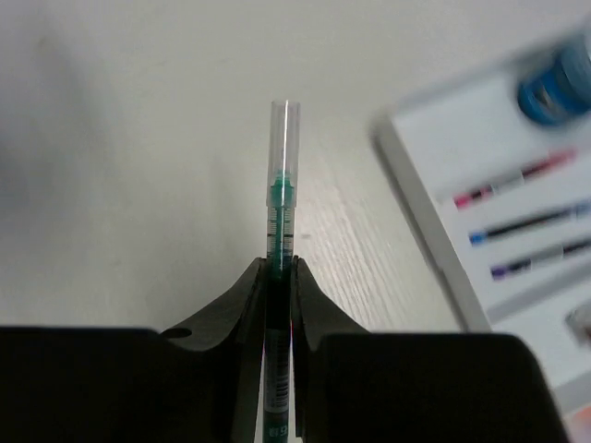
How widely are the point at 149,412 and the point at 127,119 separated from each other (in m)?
0.315

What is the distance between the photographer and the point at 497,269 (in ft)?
0.974

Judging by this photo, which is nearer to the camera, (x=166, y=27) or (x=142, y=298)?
(x=142, y=298)

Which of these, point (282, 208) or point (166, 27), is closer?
point (282, 208)

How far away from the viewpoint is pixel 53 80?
30.1 cm

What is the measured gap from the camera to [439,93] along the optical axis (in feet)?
1.030

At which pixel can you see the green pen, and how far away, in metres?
(280, 185), 0.134 metres

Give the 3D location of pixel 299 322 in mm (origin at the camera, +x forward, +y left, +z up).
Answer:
(86, -1, -23)

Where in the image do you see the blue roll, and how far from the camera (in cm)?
[558, 81], 27.6 cm

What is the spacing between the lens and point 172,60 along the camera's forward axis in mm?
308

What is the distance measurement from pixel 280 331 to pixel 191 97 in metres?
0.247

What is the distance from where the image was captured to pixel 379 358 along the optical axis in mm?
33

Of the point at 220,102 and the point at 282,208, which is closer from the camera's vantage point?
the point at 282,208

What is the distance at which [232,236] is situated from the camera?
294 mm

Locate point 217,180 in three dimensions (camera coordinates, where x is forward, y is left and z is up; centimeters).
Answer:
(29.9, 6.5, 3.8)

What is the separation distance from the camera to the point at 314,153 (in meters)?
0.305

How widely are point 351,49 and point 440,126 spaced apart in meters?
0.104

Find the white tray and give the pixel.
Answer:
[480,139]

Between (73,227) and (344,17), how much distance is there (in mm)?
294

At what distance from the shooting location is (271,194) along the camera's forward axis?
5.32 inches
